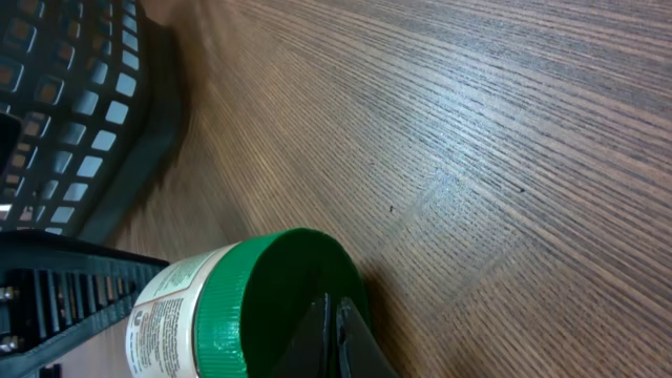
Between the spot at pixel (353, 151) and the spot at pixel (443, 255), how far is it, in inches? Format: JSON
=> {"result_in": 2.7}
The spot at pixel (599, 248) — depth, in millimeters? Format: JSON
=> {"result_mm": 98}
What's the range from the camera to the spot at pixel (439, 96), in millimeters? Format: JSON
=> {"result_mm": 145}
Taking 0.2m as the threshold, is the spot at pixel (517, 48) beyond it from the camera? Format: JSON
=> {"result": false}
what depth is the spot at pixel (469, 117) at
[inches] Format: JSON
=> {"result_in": 5.3}
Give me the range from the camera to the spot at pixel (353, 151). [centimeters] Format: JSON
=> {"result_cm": 17.0}
